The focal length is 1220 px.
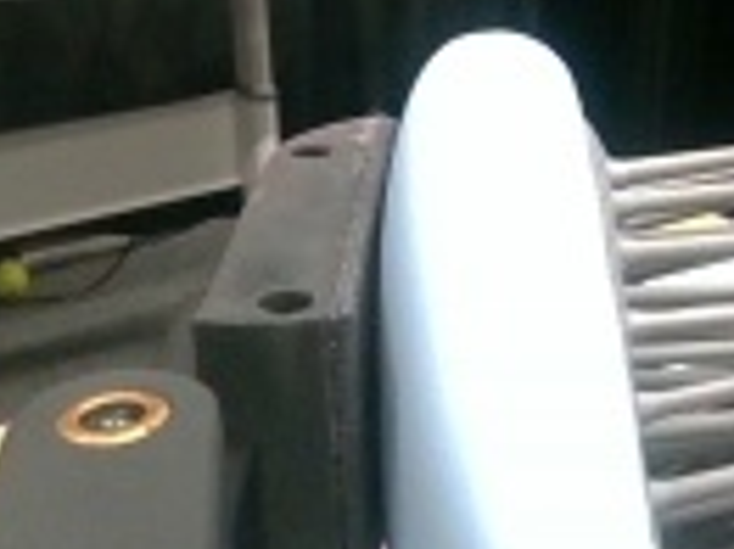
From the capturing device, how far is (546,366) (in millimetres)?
79

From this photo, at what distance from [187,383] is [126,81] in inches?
79.56

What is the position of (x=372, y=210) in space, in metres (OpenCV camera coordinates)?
(0.001, -0.005, 0.100)

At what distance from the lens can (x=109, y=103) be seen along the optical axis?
6.695ft

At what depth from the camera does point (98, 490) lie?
7.2 centimetres

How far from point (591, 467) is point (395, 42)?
7.935ft

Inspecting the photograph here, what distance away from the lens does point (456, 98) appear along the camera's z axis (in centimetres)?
10.0

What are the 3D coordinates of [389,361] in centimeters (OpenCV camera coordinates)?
(0.2, 0.6, 8.7)

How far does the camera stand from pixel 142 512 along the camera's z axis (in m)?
0.070

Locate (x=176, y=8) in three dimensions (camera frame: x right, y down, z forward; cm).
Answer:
(-29.7, -42.8, 204.1)

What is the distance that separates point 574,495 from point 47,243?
2273mm

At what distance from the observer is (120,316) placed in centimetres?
214.0

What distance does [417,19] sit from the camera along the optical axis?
246.4 centimetres

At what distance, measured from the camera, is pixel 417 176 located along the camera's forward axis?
0.094m

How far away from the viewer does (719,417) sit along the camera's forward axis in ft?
0.289

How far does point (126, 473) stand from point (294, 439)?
14 mm
